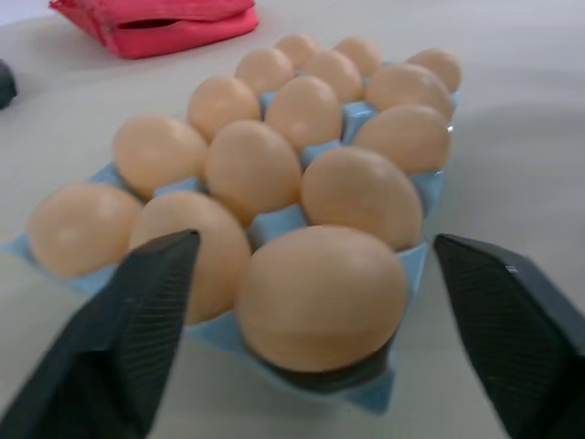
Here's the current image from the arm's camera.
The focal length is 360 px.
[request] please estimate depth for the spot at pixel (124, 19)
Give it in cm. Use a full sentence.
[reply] The spot at pixel (124, 19) is at a depth of 36.1 cm.
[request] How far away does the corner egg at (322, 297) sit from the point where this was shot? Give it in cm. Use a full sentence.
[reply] Along the camera's viewing axis, the corner egg at (322, 297) is 8.3 cm out.
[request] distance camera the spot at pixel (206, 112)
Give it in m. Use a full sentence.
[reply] Seen from the camera, the spot at pixel (206, 112) lies at a depth of 0.193 m.
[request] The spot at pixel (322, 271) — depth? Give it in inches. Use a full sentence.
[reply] Relative to the camera, the spot at pixel (322, 271) sits at a depth of 3.4 in.
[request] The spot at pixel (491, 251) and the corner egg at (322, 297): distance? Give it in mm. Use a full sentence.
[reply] The spot at pixel (491, 251) and the corner egg at (322, 297) are 38 mm apart.
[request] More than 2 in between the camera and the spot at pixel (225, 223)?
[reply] Yes
